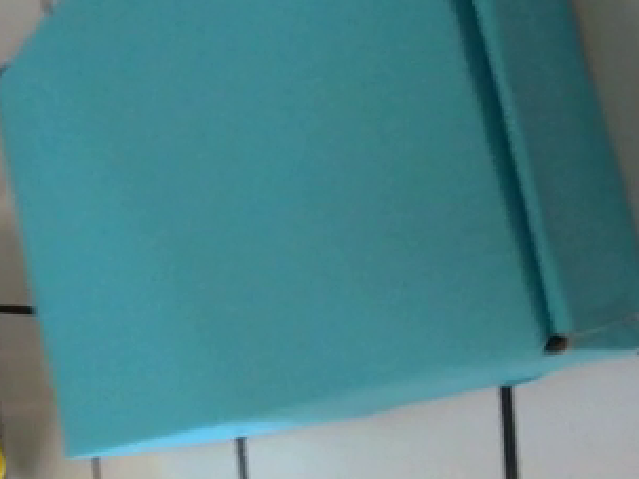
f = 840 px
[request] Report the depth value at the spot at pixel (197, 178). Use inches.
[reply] ~7.7 inches
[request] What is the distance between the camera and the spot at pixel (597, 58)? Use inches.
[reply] ~6.0 inches
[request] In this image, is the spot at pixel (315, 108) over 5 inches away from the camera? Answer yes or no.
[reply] yes
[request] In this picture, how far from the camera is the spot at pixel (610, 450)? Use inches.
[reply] ~6.1 inches
